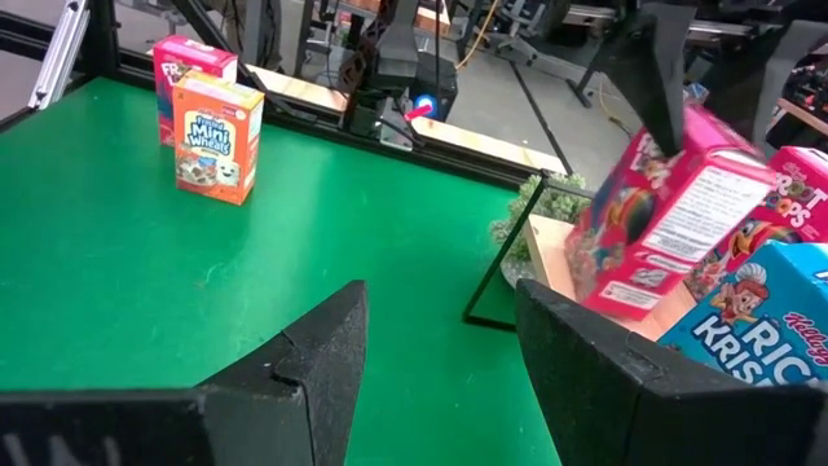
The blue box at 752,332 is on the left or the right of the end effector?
Right, no doubt.
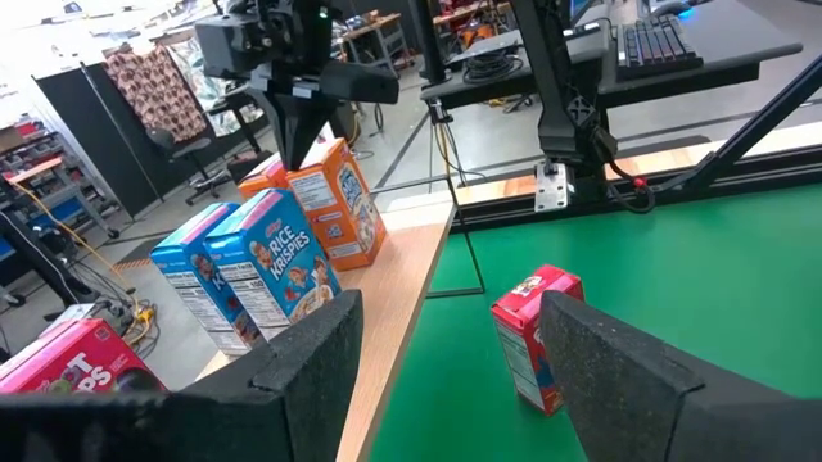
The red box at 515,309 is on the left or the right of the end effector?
Right, no doubt.
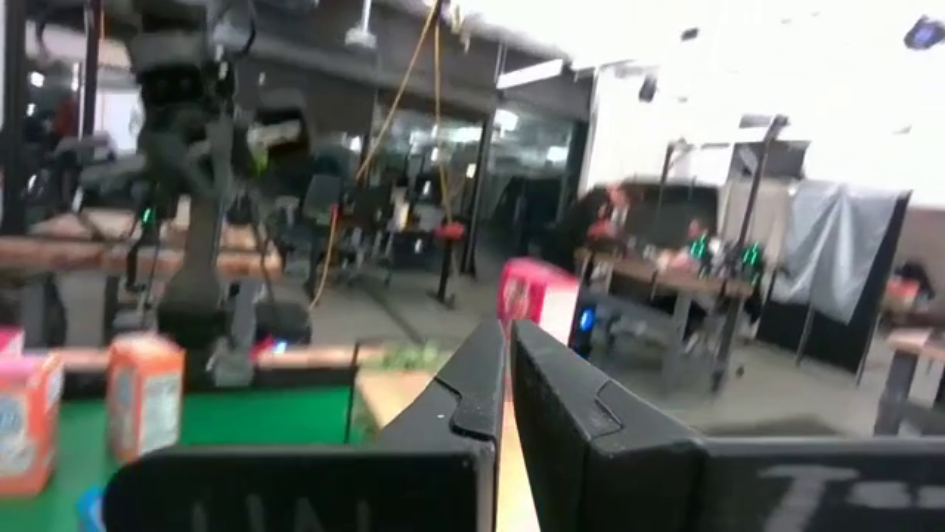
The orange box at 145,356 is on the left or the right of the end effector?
Left, no doubt.
